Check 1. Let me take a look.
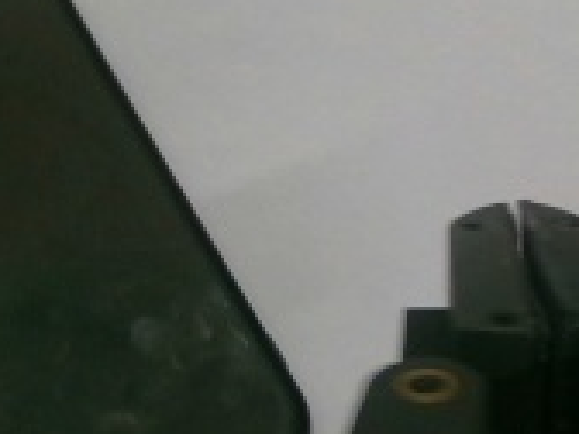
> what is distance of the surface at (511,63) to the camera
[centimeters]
21.2 centimetres
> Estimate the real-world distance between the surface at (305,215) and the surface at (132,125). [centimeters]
4.2 centimetres
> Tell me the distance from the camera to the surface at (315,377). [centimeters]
16.1 centimetres
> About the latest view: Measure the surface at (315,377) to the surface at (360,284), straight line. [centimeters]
2.5 centimetres
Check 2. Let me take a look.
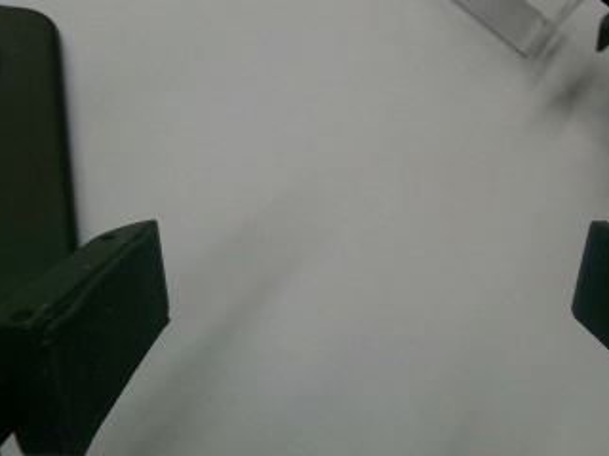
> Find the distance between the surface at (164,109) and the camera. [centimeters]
19.8 centimetres
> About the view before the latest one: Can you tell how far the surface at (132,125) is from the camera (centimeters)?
17.3 centimetres
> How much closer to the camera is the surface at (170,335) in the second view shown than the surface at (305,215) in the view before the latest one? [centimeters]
2.5 centimetres
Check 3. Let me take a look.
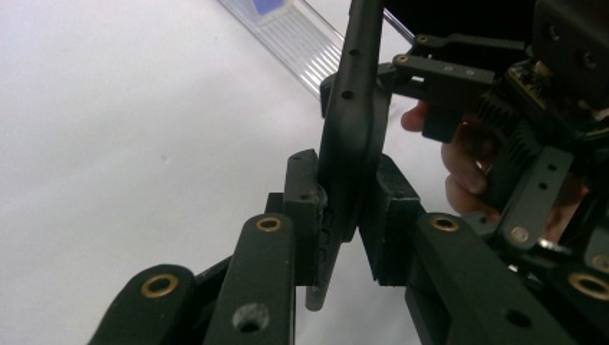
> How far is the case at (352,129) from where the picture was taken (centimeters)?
8.2 centimetres
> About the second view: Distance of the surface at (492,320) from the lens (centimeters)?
20.4 centimetres
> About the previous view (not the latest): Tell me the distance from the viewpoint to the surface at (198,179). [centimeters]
18.7 centimetres
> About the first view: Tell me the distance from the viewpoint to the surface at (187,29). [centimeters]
19.8 centimetres
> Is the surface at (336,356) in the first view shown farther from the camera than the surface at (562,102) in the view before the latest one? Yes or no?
No
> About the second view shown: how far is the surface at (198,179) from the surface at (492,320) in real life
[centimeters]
15.9 centimetres
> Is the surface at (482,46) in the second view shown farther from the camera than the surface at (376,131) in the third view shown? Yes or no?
Yes
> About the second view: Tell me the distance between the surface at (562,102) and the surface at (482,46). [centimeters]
8.0 centimetres
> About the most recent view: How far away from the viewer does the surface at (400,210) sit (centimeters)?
8.0 centimetres
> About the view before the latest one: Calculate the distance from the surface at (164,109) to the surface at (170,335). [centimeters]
10.7 centimetres
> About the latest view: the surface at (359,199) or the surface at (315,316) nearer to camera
The surface at (359,199)
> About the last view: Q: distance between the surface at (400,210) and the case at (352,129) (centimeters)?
2.4 centimetres
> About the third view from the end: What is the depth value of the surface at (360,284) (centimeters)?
17.3 centimetres
